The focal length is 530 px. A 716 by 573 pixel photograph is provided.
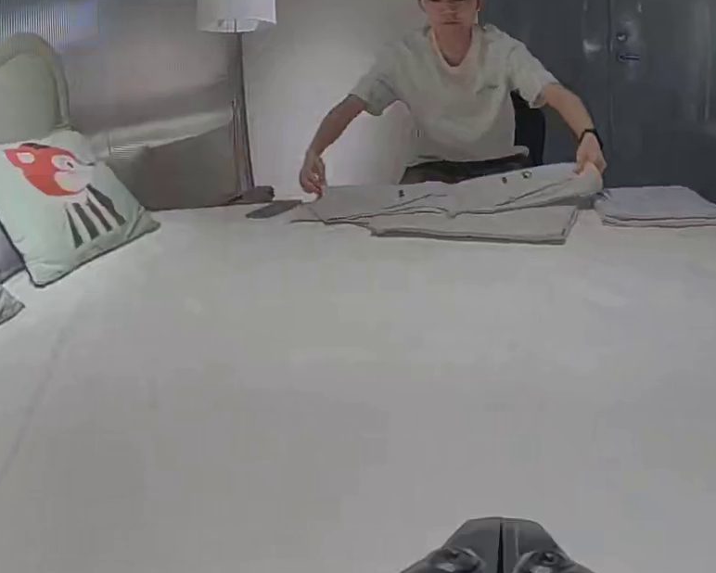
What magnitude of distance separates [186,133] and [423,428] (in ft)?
7.858

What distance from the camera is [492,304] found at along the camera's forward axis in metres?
0.680

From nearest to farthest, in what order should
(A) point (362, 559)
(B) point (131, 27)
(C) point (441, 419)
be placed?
1. (A) point (362, 559)
2. (C) point (441, 419)
3. (B) point (131, 27)

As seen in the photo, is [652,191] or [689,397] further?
[652,191]

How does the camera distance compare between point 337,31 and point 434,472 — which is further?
point 337,31

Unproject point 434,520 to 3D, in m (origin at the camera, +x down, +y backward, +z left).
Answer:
(0.165, -0.348, -0.047)

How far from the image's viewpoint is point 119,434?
0.505 metres

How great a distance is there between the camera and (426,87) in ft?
5.029

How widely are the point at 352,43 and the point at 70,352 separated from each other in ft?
8.317

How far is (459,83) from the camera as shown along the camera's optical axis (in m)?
1.498

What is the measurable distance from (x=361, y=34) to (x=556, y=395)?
273.3cm

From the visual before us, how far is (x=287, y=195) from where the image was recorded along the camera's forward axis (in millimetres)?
3176

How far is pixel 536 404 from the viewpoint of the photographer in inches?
17.98

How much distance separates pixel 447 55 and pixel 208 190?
1.585 m

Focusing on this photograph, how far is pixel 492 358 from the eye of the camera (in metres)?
0.546

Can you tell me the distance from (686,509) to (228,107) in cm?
293.5

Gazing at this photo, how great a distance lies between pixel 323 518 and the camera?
14.47 inches

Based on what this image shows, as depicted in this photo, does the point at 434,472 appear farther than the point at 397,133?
No

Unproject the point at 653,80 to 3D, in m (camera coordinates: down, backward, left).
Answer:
(-1.165, -2.415, -1.547)

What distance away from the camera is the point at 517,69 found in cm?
146.3

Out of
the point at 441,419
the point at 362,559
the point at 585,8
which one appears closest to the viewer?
the point at 362,559

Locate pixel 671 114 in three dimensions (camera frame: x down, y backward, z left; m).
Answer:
(-0.989, -2.448, -1.682)

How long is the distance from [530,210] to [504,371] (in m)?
0.625
